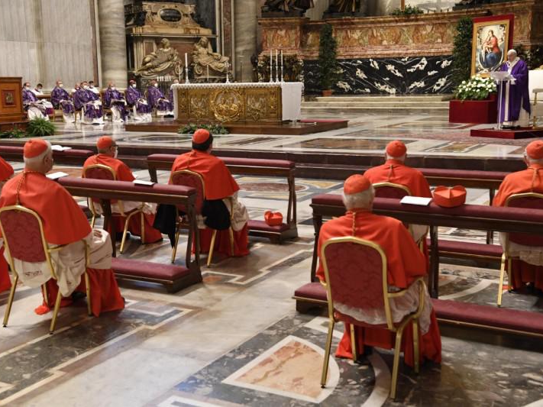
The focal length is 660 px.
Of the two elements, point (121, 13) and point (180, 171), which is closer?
point (180, 171)

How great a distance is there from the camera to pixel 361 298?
3.46 m

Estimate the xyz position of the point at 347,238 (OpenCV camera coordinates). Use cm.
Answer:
(38, 18, 332)

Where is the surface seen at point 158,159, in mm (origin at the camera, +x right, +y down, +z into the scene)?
(-1258, -493, 7347)

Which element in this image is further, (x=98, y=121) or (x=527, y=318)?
(x=98, y=121)

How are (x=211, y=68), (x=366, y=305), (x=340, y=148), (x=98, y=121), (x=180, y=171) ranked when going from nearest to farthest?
(x=366, y=305) < (x=180, y=171) < (x=340, y=148) < (x=98, y=121) < (x=211, y=68)

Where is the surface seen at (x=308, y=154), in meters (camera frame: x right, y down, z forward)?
(0.64, -0.86, 11.62)

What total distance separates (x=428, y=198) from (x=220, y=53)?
22873mm

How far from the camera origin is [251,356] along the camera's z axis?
157 inches

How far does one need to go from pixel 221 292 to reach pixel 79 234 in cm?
132

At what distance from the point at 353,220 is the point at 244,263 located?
2763 millimetres

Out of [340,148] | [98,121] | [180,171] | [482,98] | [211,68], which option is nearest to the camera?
[180,171]

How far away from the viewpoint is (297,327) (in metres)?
4.45

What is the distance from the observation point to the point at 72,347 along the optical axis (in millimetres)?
4151

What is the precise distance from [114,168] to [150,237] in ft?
2.76

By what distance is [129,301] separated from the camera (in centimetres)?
504

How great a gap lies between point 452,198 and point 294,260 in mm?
2272

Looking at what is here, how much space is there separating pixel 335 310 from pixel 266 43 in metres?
21.9

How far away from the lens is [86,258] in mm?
4565

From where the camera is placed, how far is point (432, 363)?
3.84 meters

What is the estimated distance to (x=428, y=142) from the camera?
1264cm

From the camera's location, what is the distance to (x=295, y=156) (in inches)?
463

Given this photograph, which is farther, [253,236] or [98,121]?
[98,121]
